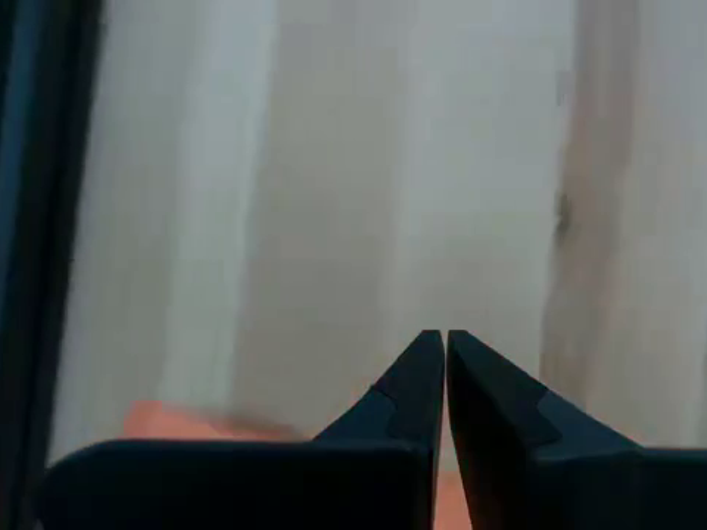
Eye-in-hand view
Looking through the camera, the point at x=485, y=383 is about 7.3 centimeters away.
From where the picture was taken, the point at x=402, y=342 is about 12.0 centimeters away.
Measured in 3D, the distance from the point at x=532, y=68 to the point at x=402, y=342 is 8.0 centimeters.
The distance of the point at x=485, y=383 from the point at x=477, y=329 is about 4.8 centimeters.
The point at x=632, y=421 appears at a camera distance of 11.4 centimeters.
